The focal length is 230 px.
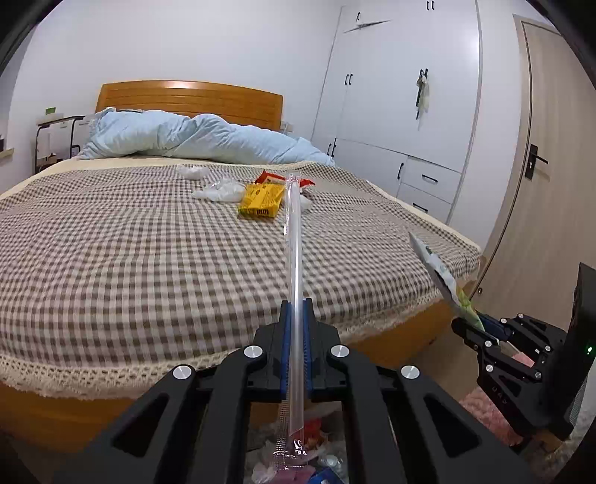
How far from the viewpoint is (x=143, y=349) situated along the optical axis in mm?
142

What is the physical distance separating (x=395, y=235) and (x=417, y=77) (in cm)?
146.5

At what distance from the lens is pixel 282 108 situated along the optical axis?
78.08 inches

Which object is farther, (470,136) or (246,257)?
(470,136)

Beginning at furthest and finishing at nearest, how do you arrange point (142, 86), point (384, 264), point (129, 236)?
point (142, 86), point (384, 264), point (129, 236)

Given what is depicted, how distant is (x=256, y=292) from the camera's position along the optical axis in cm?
20.7

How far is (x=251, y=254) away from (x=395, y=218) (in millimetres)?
517

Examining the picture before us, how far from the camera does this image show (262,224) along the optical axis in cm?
35.8

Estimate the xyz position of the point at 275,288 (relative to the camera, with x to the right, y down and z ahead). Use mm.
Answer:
(-19, 37, 218)

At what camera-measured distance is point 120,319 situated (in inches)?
5.51

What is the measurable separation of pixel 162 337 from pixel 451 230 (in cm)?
91.3

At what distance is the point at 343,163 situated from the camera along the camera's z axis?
1.92 meters

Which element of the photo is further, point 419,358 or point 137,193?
point 419,358

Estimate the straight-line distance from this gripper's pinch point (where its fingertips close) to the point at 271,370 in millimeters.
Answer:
59

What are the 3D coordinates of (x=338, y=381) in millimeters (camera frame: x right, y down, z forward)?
(15, 44, 67)

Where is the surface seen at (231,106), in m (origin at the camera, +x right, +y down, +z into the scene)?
(-0.564, -1.283, 1.697)

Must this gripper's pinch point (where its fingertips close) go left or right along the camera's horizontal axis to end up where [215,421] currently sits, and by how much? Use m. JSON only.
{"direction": "left", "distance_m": 0.020}

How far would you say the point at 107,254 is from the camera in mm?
190

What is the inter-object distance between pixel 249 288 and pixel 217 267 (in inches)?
1.74

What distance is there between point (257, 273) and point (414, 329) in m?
0.34

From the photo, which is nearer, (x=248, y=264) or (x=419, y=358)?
(x=248, y=264)

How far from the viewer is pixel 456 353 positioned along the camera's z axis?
2.492 feet

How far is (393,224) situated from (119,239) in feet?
1.96

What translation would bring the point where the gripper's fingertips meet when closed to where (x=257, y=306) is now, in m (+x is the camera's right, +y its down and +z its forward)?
(-0.032, 0.015, 0.066)

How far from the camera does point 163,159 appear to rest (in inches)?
35.26

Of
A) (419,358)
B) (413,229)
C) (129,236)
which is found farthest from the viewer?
(419,358)

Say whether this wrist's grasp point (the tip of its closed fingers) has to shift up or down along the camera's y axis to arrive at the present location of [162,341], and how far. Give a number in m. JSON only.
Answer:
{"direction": "down", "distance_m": 0.039}
